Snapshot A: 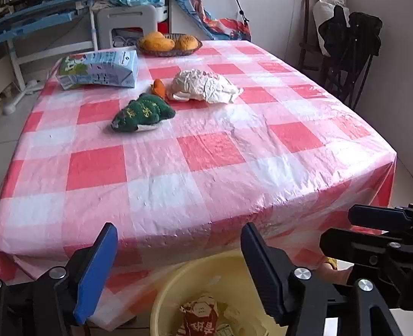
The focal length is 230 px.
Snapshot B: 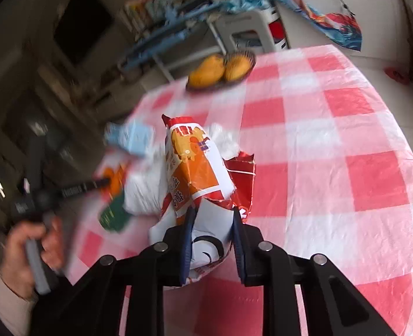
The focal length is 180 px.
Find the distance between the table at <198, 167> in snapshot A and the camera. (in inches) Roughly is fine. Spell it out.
eight inches
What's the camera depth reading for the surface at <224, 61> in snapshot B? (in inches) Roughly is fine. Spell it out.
thirteen inches
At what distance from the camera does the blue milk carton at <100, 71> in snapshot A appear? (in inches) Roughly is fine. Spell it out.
twelve inches
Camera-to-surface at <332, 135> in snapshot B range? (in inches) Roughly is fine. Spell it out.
six inches
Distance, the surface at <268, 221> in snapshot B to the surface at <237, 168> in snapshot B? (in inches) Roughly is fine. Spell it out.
two inches
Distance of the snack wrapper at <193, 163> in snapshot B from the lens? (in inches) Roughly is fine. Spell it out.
five inches
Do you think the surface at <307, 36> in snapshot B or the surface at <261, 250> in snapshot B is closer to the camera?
the surface at <261, 250> in snapshot B
